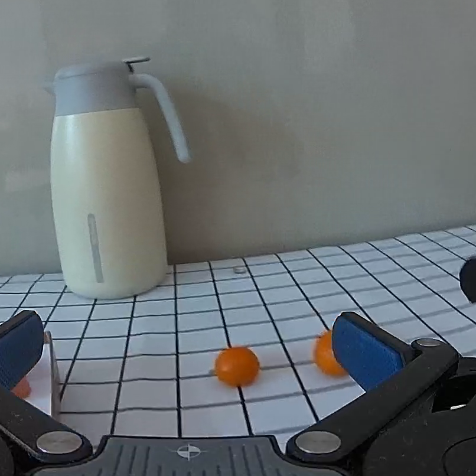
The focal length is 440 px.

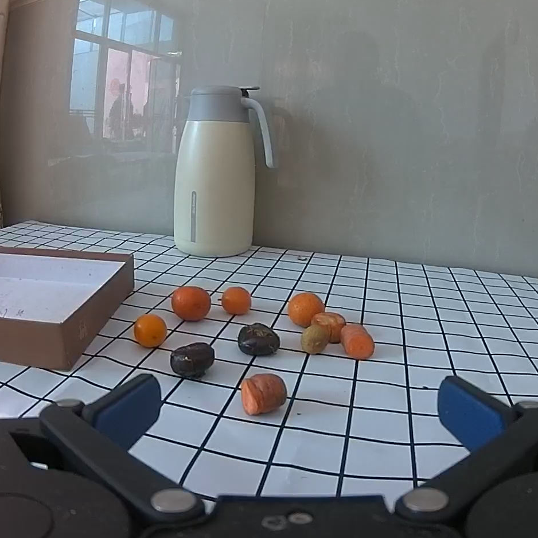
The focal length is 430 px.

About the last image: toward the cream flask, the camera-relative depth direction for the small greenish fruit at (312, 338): farther
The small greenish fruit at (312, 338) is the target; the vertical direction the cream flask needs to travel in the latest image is down.
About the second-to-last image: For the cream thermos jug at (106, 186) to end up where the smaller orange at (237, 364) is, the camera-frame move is 129 millimeters to the right, 143 millimeters down and 164 millimeters back.
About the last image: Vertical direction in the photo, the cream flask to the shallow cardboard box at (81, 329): down.
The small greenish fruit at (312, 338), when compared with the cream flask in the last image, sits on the right.
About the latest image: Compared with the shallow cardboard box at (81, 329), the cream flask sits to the right in the photo.
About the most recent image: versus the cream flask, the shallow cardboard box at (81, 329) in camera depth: closer
